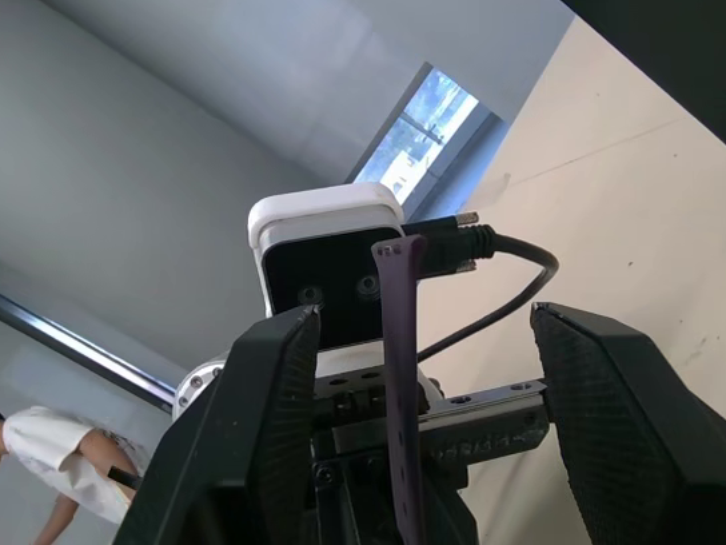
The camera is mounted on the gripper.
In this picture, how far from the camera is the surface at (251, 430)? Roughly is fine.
Around 6 cm.
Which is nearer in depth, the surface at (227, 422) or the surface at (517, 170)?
The surface at (227, 422).
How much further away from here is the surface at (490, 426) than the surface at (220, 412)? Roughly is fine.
Around 9 cm.
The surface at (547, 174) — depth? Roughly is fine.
Around 50 cm.
